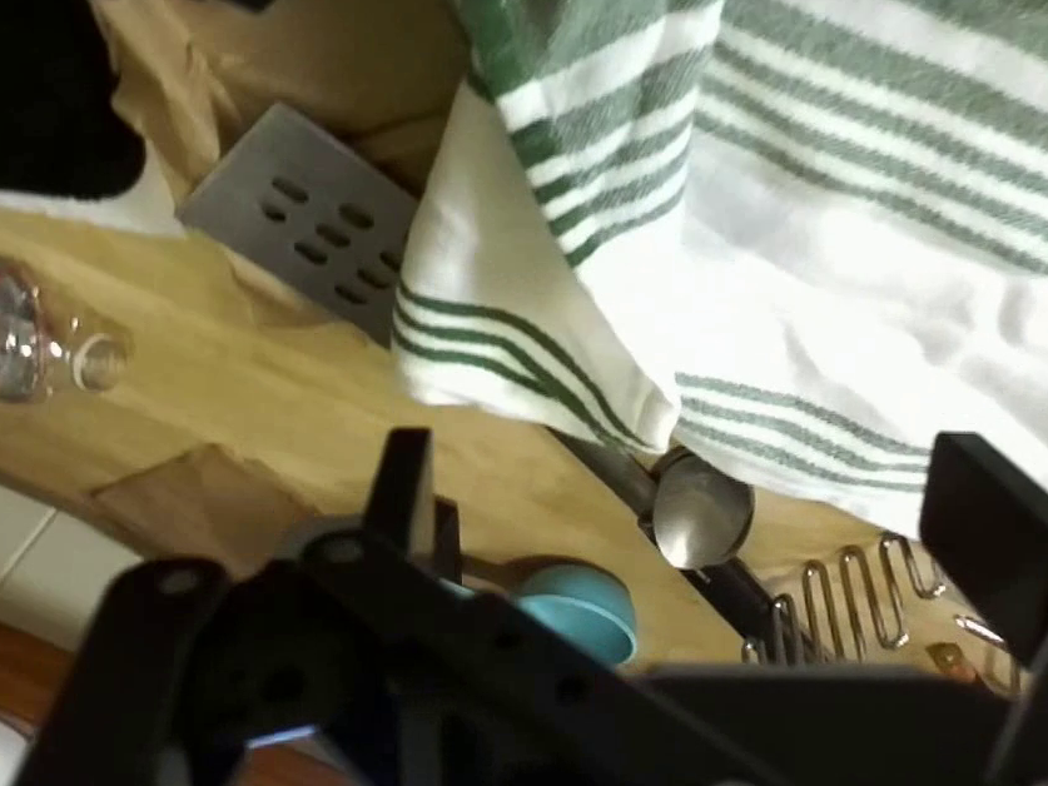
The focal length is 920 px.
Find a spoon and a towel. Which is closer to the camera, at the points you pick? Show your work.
Spoon: at (703, 508), depth ≈ 40.0 cm
Towel: at (859, 202), depth ≈ 28.0 cm
Compare the depths: 28.0 < 40.0
Closer to the camera: towel
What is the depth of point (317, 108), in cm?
32.0
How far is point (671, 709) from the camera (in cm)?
7.9
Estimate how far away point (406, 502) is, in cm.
12.9
